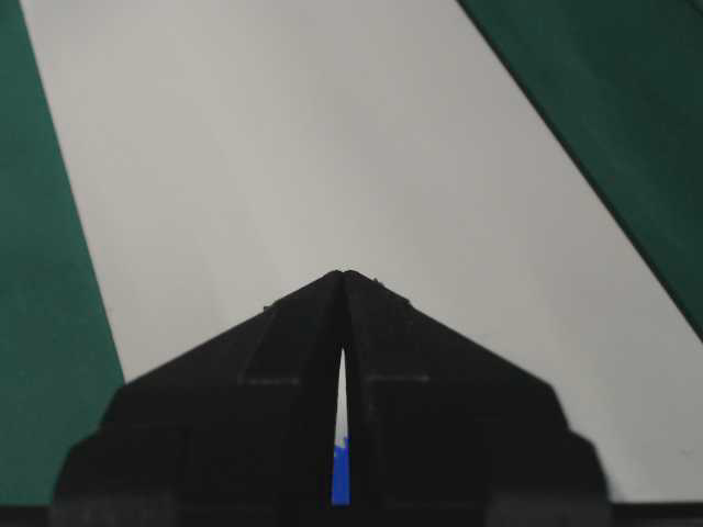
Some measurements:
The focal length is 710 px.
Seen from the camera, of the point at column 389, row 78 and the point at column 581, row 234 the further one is the point at column 389, row 78.
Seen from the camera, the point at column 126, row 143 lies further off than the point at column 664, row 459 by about 0.10 meters.
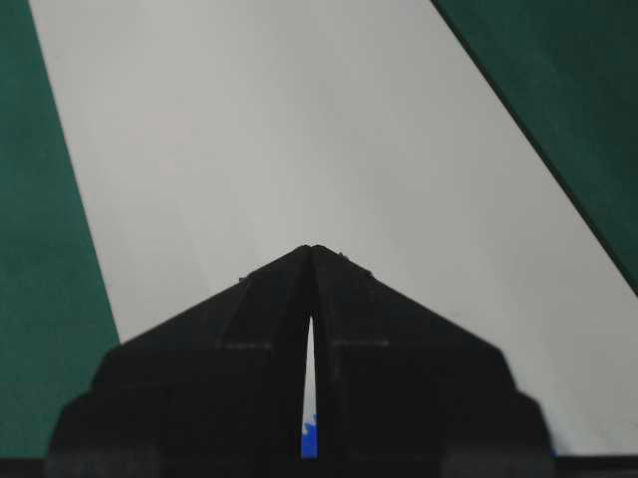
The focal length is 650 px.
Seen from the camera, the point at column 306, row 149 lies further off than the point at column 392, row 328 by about 0.25 meters.
